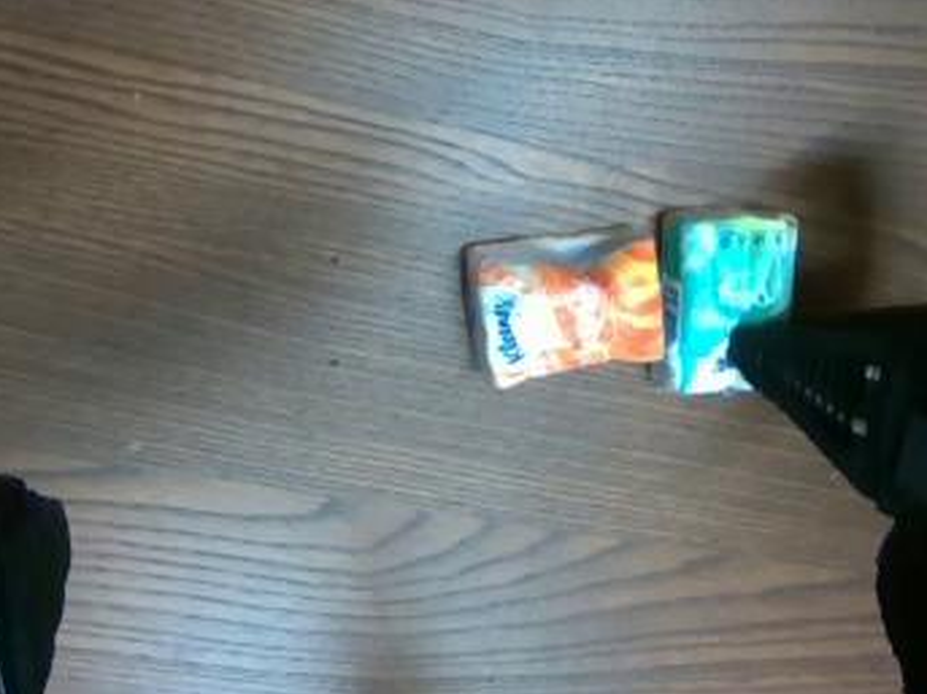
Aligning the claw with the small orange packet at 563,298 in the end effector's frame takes 3.8 centimetres right and 10.4 centimetres down.
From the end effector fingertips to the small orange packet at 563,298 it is 24.9 centimetres.
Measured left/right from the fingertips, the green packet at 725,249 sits 10.4 centimetres right.
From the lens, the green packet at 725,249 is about 34.9 centimetres away.
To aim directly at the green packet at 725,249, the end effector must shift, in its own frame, down.
